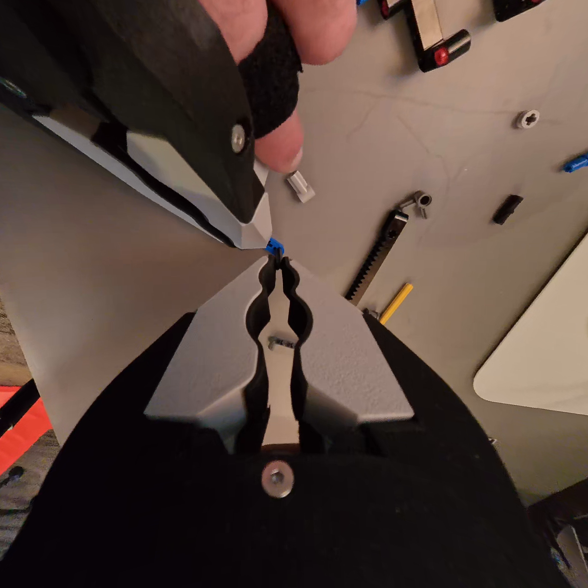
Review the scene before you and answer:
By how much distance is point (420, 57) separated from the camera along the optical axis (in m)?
0.116

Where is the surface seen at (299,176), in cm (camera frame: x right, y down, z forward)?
(0.2, -6.1, 14.1)

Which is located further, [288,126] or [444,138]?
[444,138]

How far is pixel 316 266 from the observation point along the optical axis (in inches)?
6.95

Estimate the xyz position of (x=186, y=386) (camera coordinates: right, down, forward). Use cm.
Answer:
(-2.7, 2.3, 6.9)

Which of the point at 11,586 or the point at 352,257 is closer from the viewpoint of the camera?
the point at 11,586

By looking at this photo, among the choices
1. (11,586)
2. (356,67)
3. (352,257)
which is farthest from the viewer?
(352,257)

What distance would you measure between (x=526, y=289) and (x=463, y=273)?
0.150 ft

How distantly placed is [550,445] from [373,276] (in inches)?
10.96

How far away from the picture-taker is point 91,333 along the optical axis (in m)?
0.200

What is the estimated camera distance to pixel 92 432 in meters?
0.059

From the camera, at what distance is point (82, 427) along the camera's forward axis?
6.0cm

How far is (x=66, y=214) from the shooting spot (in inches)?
6.02

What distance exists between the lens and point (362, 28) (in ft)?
0.380

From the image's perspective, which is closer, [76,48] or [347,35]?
[76,48]

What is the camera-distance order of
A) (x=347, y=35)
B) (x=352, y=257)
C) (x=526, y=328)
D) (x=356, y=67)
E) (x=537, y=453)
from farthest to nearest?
(x=537, y=453), (x=526, y=328), (x=352, y=257), (x=356, y=67), (x=347, y=35)

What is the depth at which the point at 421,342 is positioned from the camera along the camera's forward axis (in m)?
0.213

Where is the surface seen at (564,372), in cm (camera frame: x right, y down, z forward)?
(20.6, 5.9, 22.6)

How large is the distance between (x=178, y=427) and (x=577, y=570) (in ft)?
1.518

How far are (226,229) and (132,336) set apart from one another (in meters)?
0.144

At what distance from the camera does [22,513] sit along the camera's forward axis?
6.239 feet

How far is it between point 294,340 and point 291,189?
4.30 inches
